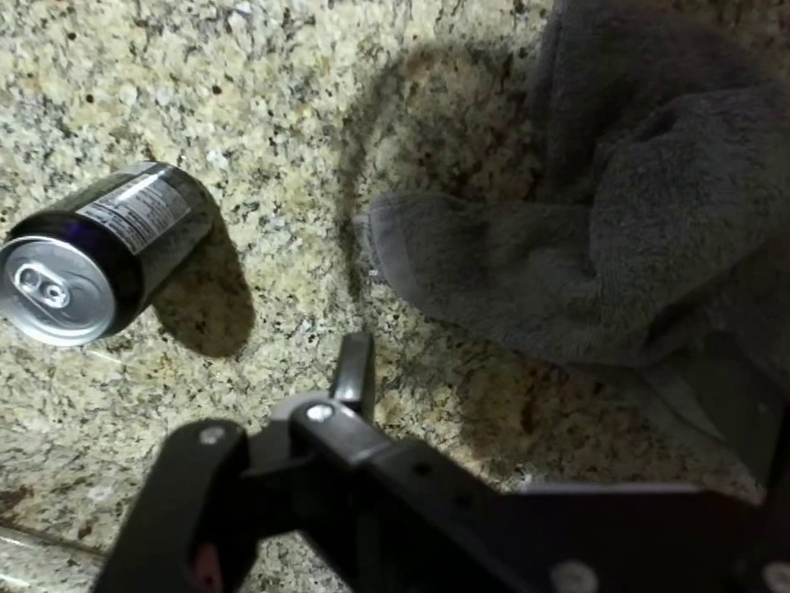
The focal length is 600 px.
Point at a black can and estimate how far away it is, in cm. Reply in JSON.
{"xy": [103, 250], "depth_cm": 26.6}
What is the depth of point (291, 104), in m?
0.347
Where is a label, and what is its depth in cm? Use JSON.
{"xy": [139, 212], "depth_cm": 29.7}
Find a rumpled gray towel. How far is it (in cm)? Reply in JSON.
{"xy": [679, 214], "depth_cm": 26.8}
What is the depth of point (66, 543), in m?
0.399
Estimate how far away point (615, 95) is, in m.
0.303
